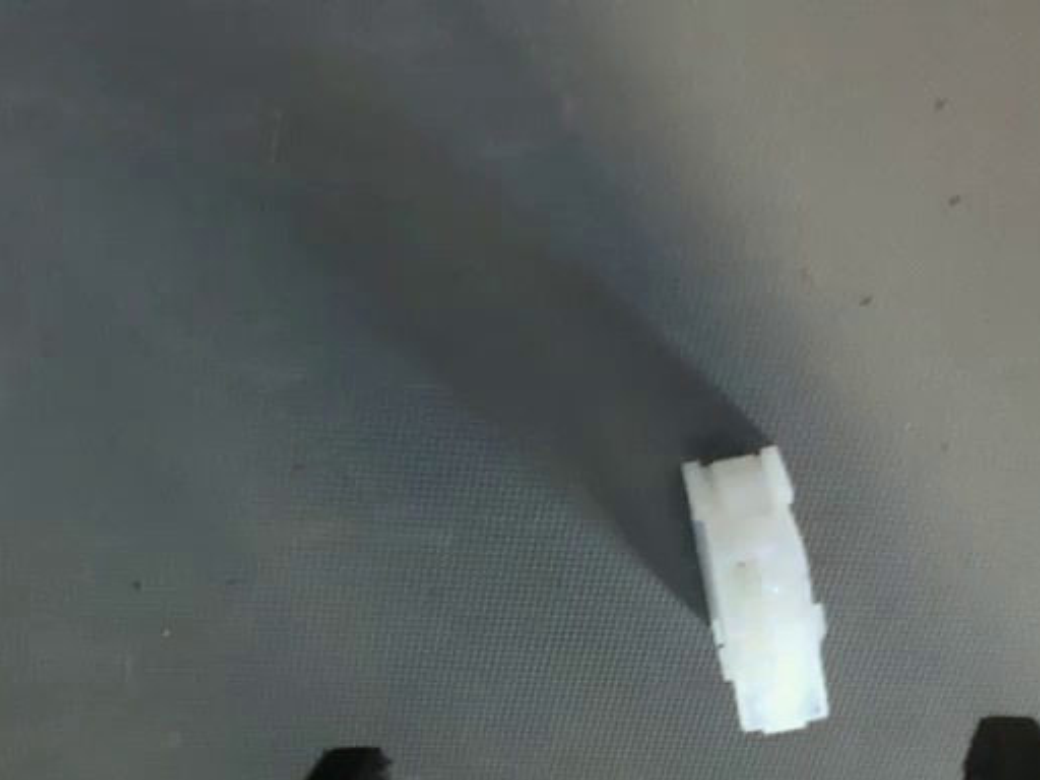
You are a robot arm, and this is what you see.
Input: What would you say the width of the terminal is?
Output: Around 1.1 cm.
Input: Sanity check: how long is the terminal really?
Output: Around 3.1 cm.
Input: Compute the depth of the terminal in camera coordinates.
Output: Around 12.7 cm.
